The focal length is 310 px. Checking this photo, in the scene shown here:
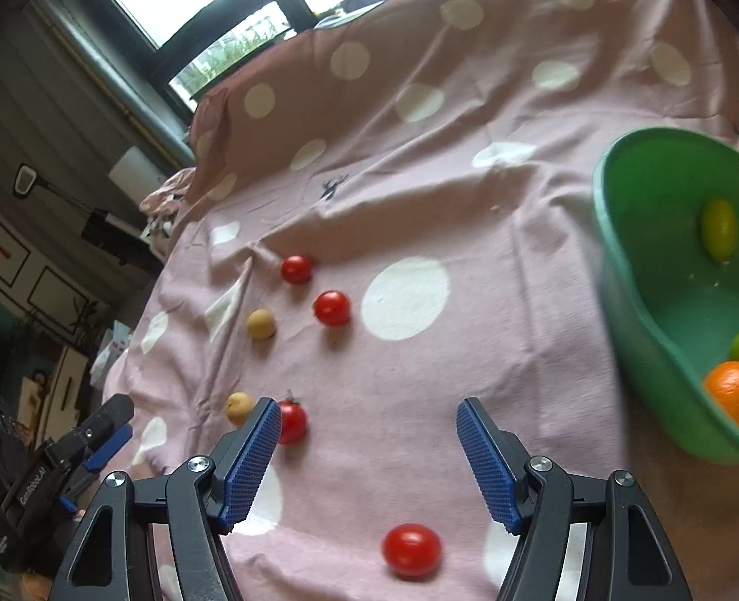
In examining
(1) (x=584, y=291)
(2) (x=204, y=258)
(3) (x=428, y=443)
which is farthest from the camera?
(2) (x=204, y=258)

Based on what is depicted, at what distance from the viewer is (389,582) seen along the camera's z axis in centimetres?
10.5

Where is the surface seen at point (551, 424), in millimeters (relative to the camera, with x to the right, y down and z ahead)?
(86, 57, 119)

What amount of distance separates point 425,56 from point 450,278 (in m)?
0.37

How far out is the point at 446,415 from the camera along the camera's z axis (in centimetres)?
16.4

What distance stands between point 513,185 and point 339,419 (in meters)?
0.21

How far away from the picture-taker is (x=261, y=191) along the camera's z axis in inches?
18.17

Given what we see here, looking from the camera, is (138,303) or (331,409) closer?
(331,409)

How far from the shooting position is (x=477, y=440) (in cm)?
9.1

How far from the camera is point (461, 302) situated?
200mm

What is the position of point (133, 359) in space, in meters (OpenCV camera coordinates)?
(-0.364, 0.084, 0.372)

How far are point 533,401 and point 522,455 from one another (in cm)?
6.9

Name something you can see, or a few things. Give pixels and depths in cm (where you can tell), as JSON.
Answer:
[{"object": "tomato", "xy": [412, 551], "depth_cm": 10.8}, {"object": "green bowl", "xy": [638, 297], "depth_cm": 7.8}, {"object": "yellow-green fruit", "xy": [720, 228]}]

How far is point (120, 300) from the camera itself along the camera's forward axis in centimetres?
169.5

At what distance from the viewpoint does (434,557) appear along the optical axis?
10.6 centimetres

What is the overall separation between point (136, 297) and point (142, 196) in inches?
43.02

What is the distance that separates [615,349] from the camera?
113 millimetres

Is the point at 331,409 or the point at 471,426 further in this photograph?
the point at 331,409
